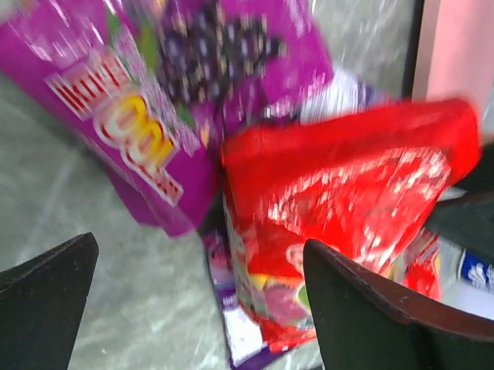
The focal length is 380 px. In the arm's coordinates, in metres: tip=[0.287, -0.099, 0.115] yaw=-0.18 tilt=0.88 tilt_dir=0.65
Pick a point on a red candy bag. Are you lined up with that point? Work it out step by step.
Red candy bag: pixel (354, 182)
Going straight down, the gripper lands at: (94, 190)
Offset right in the picture ≈ 0.082 m
Offset up in the picture ≈ 0.016 m
Picture right, in the arm's axes = (cos(yaw), sin(yaw)) = (cos(-0.18), sin(-0.18)) = (0.984, -0.179)
Picture up, in the arm's axes = (-sin(yaw), cos(yaw)) = (0.179, 0.984)
Move = offset right · picture right + offset up · picture up = 0.082 · (0.984, -0.179) + 0.016 · (0.179, 0.984) = (0.084, 0.001) m
Target = tip + move = (0.287, -0.099) + (0.084, 0.001) = (0.371, -0.098) m
Length of the move = √(0.084² + 0.001²) = 0.084 m
Lined up (within 0.02 m)? 0.084 ≥ 0.02, so no
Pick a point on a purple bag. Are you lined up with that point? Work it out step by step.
Purple bag: pixel (143, 55)
Going straight down, the gripper lands at: (94, 190)
Offset right in the picture ≈ 0.005 m
Offset up in the picture ≈ 0.072 m
Picture right, in the arm's axes = (cos(yaw), sin(yaw)) = (cos(-0.18), sin(-0.18)) = (0.984, -0.179)
Picture up, in the arm's axes = (-sin(yaw), cos(yaw)) = (0.179, 0.984)
Move = offset right · picture right + offset up · picture up = 0.005 · (0.984, -0.179) + 0.072 · (0.179, 0.984) = (0.018, 0.070) m
Target = tip + move = (0.287, -0.099) + (0.018, 0.070) = (0.305, -0.029) m
Length of the move = √(0.018² + 0.070²) = 0.072 m
Lined up (within 0.02 m)? 0.072 ≥ 0.02, so no
